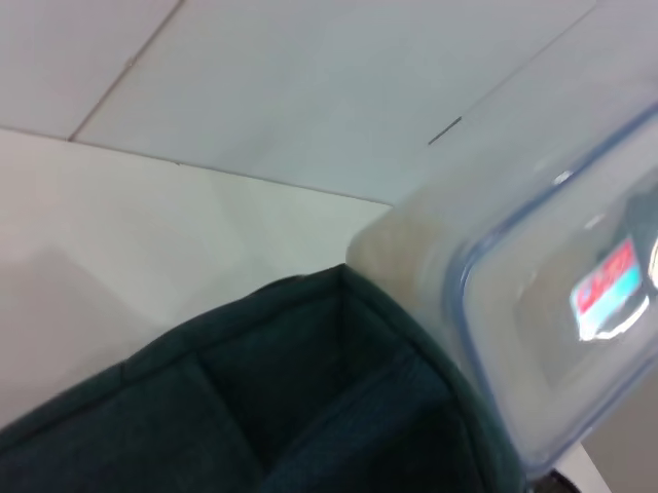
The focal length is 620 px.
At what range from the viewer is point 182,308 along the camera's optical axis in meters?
0.422

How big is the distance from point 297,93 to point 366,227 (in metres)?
0.247

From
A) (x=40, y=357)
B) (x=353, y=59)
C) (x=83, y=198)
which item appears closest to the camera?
(x=40, y=357)

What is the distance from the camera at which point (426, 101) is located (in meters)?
0.600

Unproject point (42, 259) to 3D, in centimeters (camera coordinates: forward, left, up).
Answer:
(35.9, 15.9, -0.6)

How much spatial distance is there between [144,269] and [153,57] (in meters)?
0.136

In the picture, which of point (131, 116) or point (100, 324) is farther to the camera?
point (131, 116)

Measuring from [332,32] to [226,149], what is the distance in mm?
135

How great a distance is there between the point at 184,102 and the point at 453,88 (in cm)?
27.7

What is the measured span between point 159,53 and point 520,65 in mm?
378

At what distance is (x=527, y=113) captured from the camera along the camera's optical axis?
2.398 ft

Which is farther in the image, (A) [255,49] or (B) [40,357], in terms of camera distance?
(A) [255,49]

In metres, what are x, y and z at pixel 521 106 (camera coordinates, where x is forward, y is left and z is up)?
(0.708, -0.223, 0.161)

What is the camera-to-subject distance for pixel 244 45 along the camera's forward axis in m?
0.421

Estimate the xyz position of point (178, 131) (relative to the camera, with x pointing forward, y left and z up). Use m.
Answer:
(0.473, 0.109, 0.089)

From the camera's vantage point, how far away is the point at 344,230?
0.678m

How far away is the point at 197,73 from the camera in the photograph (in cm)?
42.5

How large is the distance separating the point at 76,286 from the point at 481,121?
488 millimetres

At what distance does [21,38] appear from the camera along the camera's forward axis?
1.116 feet

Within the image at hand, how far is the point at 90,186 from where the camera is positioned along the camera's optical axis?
0.423 metres

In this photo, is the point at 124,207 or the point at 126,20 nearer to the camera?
the point at 126,20

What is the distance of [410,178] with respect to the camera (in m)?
0.753

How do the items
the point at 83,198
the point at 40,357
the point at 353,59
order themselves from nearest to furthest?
the point at 40,357, the point at 83,198, the point at 353,59
